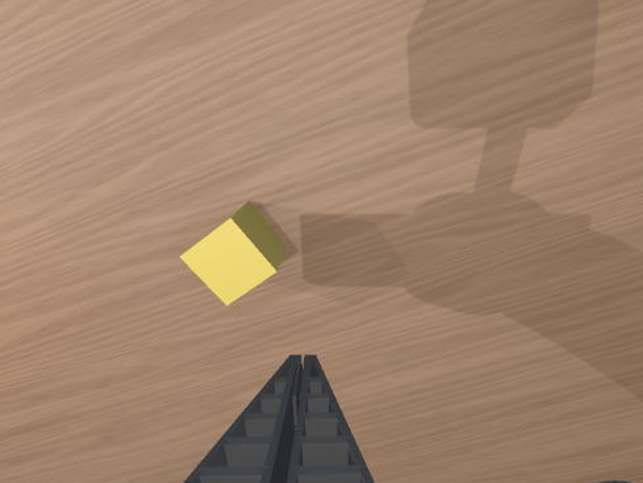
[request] Which object, the surface at (97, 178) or the cube at (236, 254), has more distance to the camera?
[reply] surface at (97, 178)
[request] Camera-to-surface at (197, 196) range? Measure in cm. Leave out the unit.
[reply] 23.1
[request] What's the z-distance of the surface at (88, 46) from the camera? Measure in cm. Leave out the unit.
[reply] 20.4
